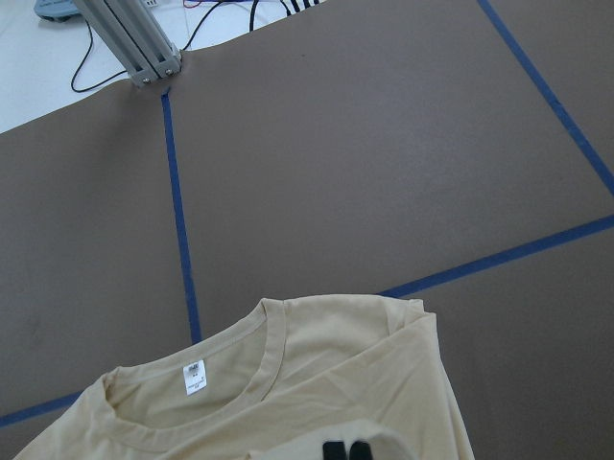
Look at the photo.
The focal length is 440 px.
Operator: What's the distance to point (45,98) from the camera position in centimetres?
Robot: about 81.7 centimetres
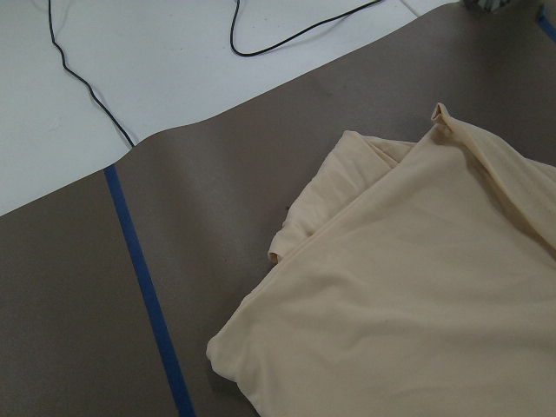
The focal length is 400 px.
Operator: What's the distance to point (175,234) from the camera position in centimetres?
Robot: about 31.6 centimetres
